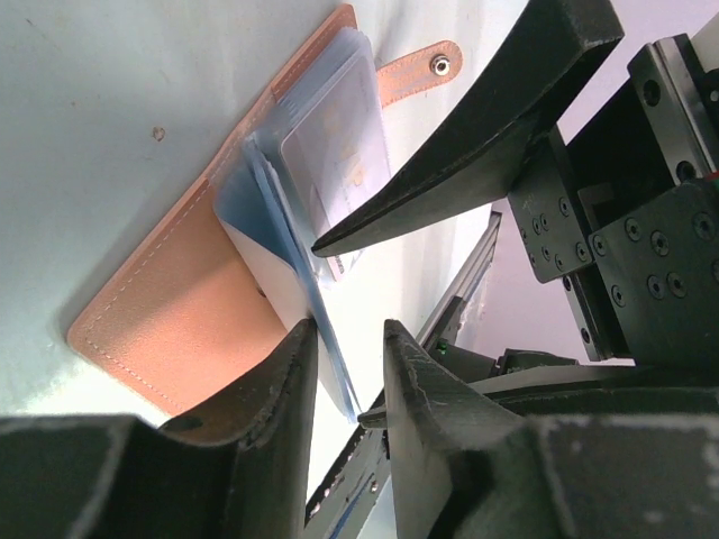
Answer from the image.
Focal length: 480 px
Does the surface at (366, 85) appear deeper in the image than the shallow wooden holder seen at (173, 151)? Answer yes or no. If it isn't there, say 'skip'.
skip
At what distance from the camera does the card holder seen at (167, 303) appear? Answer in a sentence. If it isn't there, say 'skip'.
The card holder seen at (167, 303) sits about 14.7 centimetres away.
